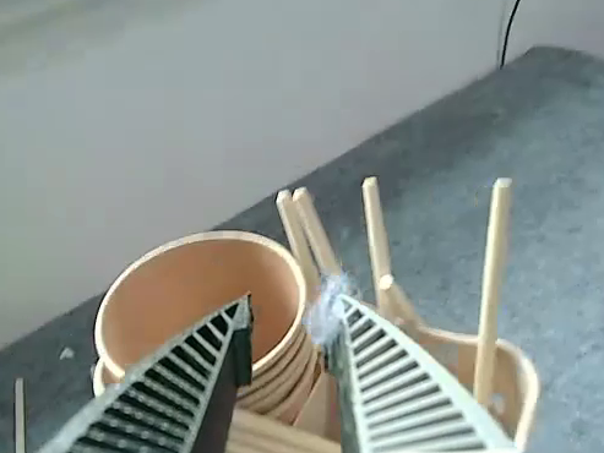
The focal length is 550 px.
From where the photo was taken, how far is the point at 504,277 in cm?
41.4

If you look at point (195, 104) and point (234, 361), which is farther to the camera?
point (195, 104)

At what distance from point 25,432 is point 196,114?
27.1cm

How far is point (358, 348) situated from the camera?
110mm

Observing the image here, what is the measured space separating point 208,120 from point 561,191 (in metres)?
0.306

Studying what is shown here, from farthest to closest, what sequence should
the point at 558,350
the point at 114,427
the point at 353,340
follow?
the point at 558,350 > the point at 353,340 > the point at 114,427

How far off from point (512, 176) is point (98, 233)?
14.36 inches

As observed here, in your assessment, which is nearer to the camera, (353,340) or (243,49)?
(353,340)

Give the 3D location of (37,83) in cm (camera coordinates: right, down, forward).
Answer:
(-18.2, -9.8, 37.6)

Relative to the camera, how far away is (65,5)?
1.180ft

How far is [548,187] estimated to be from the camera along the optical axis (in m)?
0.485

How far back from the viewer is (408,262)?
1.454 ft

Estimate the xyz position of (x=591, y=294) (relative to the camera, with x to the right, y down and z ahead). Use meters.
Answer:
(0.198, 0.047, 0.389)

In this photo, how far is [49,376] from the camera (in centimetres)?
41.5

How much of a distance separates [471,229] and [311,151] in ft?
0.589

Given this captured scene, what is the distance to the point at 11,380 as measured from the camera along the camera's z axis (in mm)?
418

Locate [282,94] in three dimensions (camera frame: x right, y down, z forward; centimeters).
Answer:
(-1.8, -12.1, 50.7)

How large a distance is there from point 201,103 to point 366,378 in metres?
0.394

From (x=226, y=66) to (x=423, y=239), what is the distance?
0.218 meters

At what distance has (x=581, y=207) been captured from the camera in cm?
45.9

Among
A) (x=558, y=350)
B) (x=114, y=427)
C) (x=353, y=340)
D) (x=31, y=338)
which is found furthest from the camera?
(x=31, y=338)

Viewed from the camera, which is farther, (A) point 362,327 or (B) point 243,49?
(B) point 243,49

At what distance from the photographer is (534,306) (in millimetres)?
388
